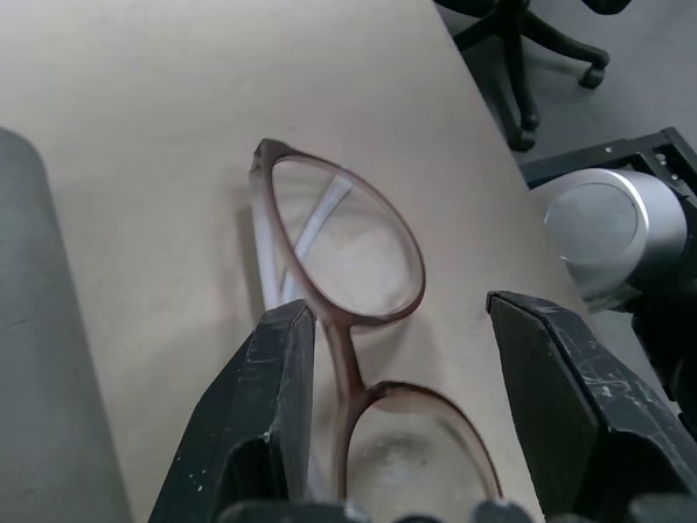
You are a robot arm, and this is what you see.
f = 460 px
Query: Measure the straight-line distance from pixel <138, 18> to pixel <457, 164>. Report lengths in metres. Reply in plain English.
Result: That's roughly 0.124 m.
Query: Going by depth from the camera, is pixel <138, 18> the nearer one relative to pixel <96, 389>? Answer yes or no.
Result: no
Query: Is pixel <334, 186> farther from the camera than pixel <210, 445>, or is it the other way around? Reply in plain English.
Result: pixel <334, 186>
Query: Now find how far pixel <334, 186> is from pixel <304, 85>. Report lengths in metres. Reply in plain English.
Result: Estimated: 0.043 m.
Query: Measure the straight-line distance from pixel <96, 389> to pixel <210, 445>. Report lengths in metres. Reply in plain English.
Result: Just about 0.064 m.
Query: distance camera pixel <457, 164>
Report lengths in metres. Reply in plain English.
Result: It's 0.150 m away.
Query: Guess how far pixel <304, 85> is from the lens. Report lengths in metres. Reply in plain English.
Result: 0.157 m from the camera.
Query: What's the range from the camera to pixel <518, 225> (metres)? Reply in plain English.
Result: Maybe 0.142 m.
